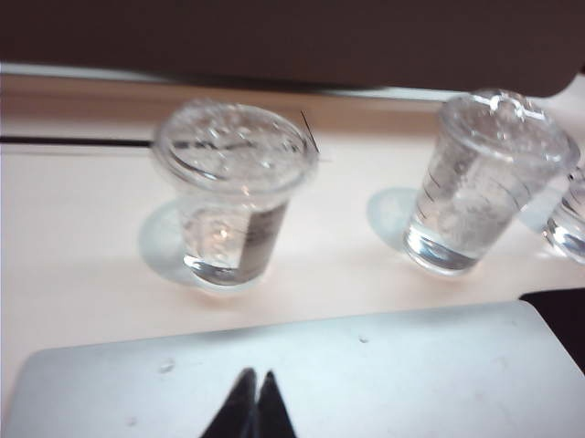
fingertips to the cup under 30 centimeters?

Yes.

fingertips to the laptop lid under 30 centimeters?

Yes.

